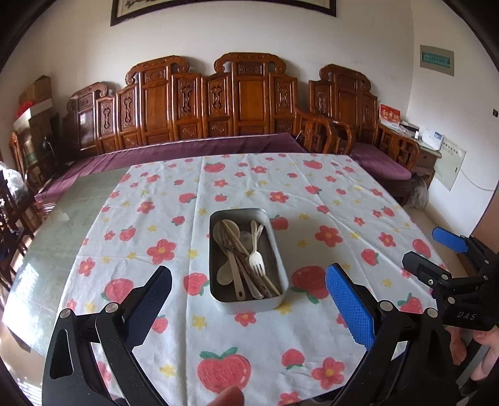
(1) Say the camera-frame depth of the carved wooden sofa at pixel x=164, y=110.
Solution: 116.0 centimeters.
